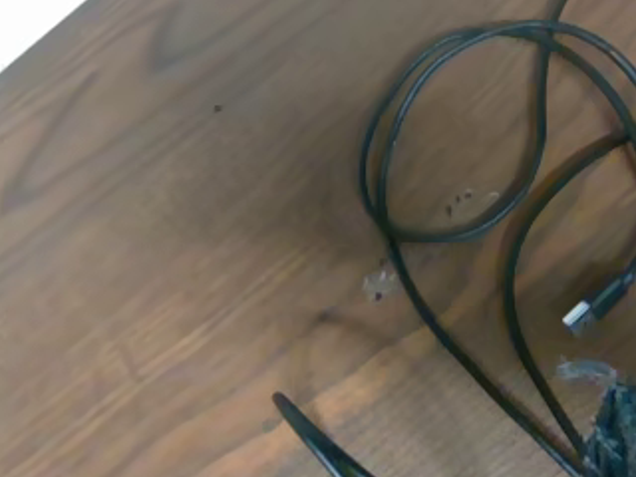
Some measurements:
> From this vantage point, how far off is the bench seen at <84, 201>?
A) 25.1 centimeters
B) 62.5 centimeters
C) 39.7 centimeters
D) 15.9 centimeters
C
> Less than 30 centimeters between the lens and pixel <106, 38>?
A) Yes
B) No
B
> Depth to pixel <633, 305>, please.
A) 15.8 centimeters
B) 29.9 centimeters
B
